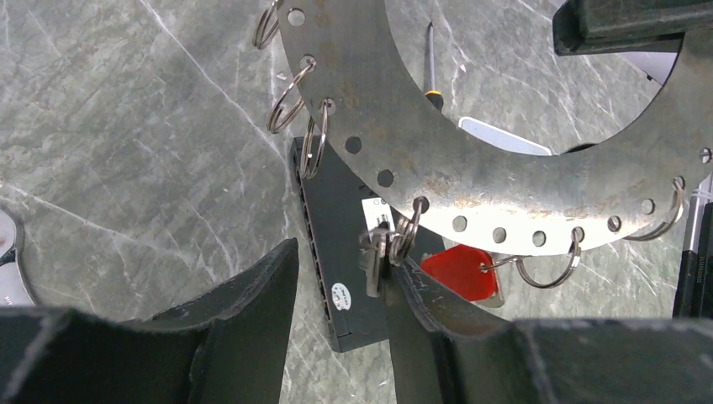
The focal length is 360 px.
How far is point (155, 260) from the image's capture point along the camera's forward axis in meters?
0.24

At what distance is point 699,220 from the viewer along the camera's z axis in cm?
42.1

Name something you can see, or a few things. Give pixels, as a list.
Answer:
- small silvery key [374, 261]
- keyring [574, 259]

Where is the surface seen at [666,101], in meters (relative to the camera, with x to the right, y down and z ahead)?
(0.086, -0.028, 0.099)

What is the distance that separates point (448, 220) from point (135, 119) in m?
0.27

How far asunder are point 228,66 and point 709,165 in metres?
0.31

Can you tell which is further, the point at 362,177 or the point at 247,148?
the point at 247,148

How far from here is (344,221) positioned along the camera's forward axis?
0.27 meters

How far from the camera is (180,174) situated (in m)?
0.27

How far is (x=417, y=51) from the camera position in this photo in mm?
374

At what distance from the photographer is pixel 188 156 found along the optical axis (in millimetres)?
273

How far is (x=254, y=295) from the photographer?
0.292ft

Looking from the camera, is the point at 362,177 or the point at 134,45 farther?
the point at 134,45

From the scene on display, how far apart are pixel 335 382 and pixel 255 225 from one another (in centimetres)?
12.7

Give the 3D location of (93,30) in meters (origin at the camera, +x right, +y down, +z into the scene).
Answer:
(-0.205, -0.136, 0.281)

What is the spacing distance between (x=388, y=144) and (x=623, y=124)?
0.48 m

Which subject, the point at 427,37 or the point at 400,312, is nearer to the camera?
the point at 400,312

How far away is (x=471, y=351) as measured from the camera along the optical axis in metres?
0.04
